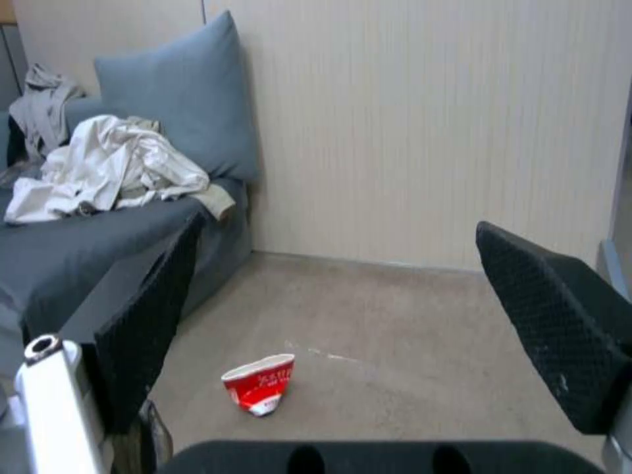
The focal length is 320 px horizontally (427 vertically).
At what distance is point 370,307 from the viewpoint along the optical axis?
3.206 ft

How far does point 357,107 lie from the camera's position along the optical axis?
106.5 centimetres

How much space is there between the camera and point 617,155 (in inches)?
33.39

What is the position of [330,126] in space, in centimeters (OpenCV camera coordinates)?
(5.1, -28.8, 111.5)

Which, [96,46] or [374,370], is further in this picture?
[96,46]

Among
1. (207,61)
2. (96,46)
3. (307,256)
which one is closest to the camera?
(207,61)

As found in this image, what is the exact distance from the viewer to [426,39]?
942mm

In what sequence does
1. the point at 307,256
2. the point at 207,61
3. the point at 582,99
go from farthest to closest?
the point at 307,256 > the point at 207,61 > the point at 582,99

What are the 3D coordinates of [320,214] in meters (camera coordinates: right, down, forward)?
(0.018, -0.064, 1.217)

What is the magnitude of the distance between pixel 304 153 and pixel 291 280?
0.350 meters

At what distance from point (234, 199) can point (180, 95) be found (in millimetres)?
329

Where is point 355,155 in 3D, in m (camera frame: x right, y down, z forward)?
(0.137, -0.213, 1.108)

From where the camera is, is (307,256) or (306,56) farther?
(307,256)

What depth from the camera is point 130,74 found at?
118.1 centimetres

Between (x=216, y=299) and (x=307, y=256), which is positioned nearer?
(x=216, y=299)

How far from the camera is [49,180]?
1.054m

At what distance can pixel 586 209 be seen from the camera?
2.951 feet

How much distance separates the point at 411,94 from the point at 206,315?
83.9 cm

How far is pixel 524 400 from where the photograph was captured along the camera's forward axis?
0.652m

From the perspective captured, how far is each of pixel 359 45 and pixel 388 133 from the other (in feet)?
0.747

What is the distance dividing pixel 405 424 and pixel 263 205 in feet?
2.810

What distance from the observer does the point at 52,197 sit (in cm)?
99.0

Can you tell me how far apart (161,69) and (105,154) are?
0.984ft
